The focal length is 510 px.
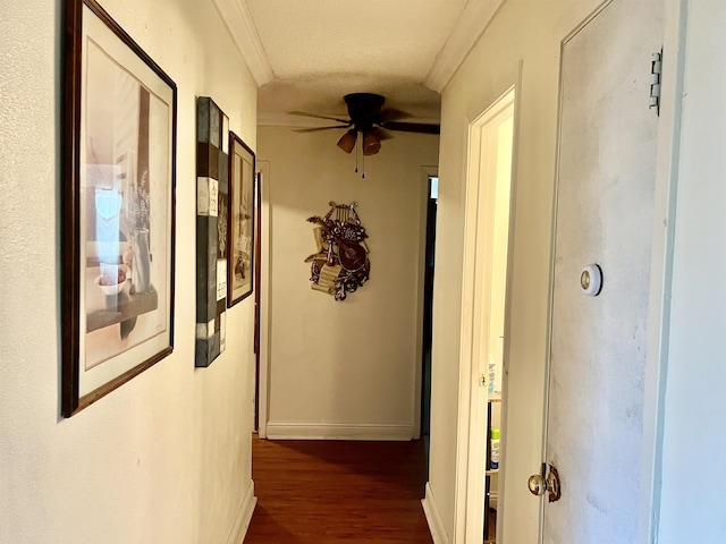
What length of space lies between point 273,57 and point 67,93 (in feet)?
6.10

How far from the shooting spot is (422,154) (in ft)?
12.0

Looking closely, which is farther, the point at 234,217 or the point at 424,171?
the point at 424,171

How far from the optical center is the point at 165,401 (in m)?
1.34

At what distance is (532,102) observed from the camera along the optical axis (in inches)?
57.2

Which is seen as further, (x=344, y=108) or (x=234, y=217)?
(x=344, y=108)

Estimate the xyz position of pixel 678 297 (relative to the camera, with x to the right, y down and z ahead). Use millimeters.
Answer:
(404, 33, 655)

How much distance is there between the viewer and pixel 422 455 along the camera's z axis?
3602 mm

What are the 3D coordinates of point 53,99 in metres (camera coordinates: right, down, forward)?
(-0.47, -0.26, 0.78)

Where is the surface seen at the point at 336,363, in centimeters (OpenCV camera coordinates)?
(-20, 68, 379)

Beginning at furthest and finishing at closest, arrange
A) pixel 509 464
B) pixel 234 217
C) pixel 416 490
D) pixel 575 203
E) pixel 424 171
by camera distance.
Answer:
1. pixel 424 171
2. pixel 416 490
3. pixel 234 217
4. pixel 509 464
5. pixel 575 203

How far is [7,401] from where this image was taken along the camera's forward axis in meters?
0.68

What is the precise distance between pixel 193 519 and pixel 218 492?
0.38 metres

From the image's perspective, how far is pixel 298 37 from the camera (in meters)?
2.24

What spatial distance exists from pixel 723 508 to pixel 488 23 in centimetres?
175

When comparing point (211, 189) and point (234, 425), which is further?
point (234, 425)

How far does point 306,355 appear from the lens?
3.78 meters

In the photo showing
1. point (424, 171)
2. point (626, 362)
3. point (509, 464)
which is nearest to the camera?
point (626, 362)

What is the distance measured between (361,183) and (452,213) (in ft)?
4.30

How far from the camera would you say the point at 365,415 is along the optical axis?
12.6ft

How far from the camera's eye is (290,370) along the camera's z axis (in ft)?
12.4

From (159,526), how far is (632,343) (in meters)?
1.21

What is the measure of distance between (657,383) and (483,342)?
59.9 inches
